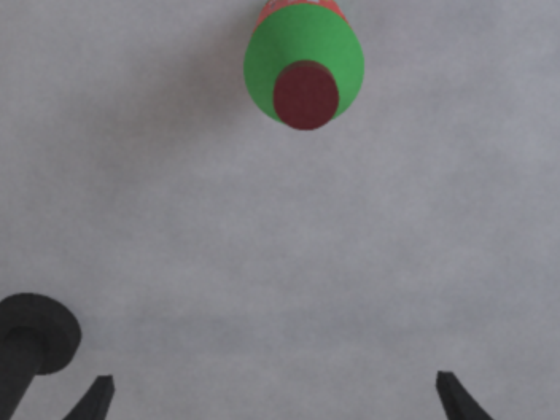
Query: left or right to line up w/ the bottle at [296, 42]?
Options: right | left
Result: right
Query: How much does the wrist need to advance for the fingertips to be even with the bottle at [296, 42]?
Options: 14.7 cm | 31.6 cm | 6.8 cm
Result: 14.7 cm
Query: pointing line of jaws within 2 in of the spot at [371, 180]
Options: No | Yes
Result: No
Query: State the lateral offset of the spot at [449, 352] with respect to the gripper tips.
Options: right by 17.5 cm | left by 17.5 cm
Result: right by 17.5 cm
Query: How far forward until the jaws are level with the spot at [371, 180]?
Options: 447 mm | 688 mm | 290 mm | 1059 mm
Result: 290 mm
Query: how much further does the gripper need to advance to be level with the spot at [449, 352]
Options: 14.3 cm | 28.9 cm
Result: 28.9 cm
